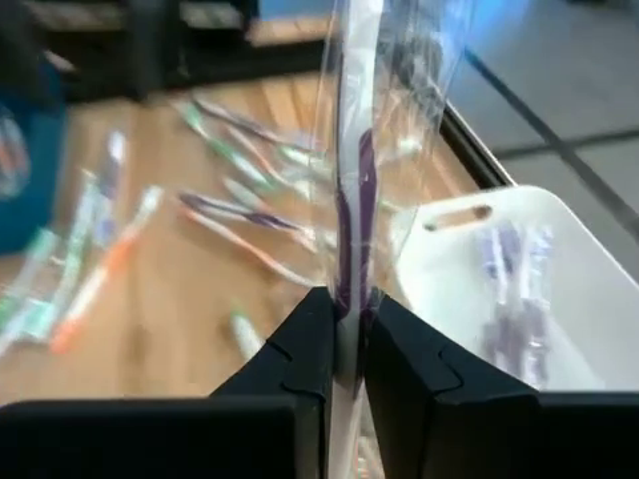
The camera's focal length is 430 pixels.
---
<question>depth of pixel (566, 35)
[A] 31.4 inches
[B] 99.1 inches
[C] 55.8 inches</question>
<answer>B</answer>
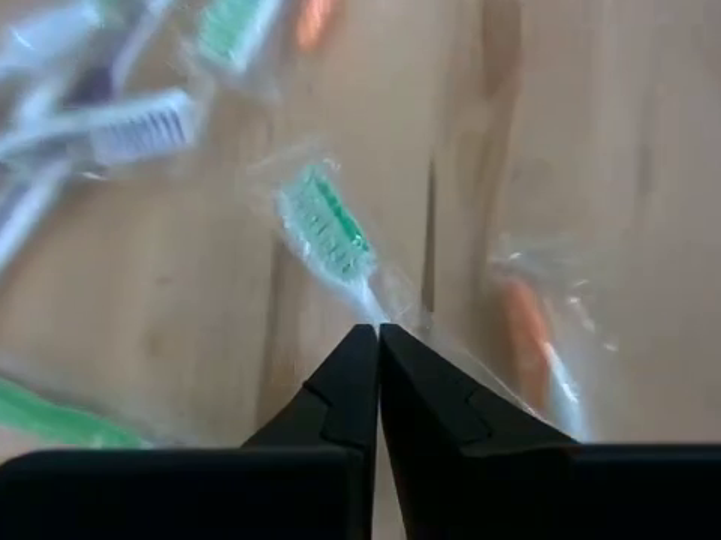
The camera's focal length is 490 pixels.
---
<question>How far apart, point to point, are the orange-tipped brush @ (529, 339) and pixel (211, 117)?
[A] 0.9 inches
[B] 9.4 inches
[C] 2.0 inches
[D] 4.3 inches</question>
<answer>D</answer>
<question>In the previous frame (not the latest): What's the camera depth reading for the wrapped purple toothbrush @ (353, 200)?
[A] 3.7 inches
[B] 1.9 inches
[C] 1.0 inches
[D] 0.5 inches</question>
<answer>A</answer>
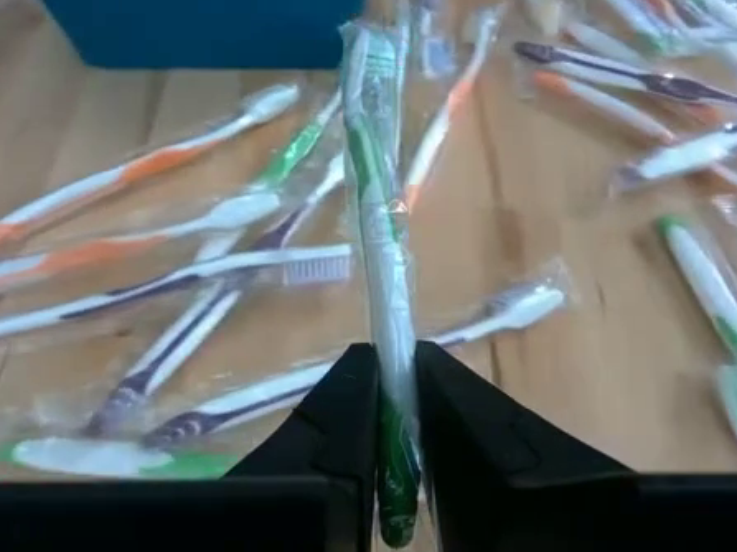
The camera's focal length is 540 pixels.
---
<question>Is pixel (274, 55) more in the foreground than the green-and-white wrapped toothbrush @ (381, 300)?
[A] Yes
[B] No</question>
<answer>B</answer>
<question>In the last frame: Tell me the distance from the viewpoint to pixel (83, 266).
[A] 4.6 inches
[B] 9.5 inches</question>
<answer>B</answer>
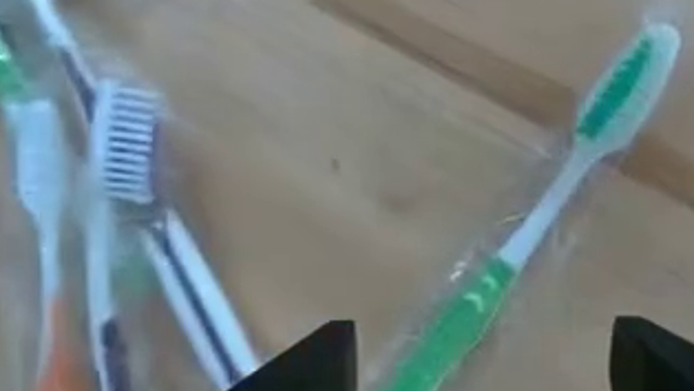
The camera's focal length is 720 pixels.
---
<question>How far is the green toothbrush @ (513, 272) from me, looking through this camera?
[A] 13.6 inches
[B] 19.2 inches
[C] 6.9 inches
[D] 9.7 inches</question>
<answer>C</answer>
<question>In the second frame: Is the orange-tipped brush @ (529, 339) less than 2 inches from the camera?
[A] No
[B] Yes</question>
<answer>A</answer>
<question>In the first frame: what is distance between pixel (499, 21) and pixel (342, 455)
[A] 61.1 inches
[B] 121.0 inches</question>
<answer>B</answer>
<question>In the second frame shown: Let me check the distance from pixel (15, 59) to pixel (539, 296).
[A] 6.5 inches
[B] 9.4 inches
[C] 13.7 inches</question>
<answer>A</answer>
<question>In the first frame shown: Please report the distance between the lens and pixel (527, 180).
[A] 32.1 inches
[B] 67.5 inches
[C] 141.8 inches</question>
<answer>B</answer>
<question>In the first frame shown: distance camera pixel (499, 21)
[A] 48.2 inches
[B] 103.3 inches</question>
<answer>B</answer>
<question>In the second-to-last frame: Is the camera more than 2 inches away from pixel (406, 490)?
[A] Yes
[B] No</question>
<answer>A</answer>
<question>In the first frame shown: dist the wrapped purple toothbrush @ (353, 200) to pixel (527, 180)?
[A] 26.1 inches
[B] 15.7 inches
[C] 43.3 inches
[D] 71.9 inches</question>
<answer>D</answer>
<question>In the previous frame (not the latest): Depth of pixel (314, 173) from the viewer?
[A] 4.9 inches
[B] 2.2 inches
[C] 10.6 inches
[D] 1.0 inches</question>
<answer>C</answer>
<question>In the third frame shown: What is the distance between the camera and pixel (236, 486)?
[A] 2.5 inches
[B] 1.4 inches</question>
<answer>B</answer>
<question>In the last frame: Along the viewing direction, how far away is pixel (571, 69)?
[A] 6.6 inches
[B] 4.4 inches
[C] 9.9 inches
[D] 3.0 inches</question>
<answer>A</answer>
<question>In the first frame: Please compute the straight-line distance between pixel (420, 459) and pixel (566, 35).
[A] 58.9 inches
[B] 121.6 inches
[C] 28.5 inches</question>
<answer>B</answer>
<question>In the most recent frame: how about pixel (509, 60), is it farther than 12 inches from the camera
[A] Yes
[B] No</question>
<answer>B</answer>
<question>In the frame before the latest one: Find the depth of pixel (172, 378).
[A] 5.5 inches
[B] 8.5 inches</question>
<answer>B</answer>
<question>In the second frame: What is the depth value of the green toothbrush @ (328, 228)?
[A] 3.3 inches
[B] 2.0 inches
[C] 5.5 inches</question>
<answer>C</answer>
